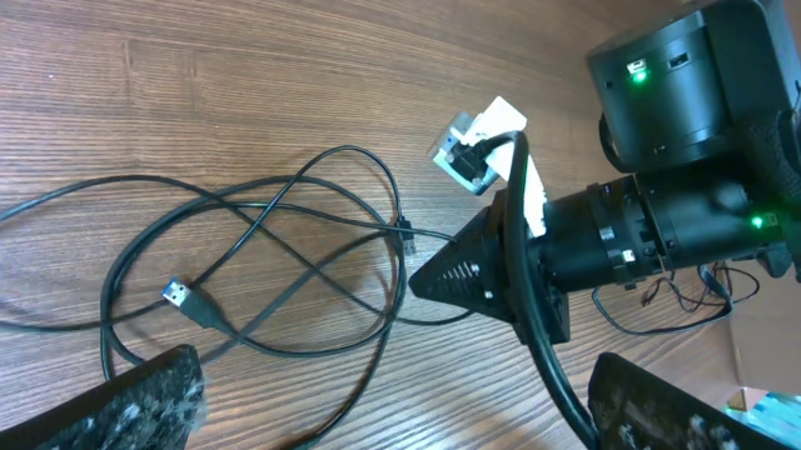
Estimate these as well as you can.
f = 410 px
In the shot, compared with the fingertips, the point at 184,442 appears lower.
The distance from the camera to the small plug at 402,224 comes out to 36 cm.
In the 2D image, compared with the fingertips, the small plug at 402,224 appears higher.
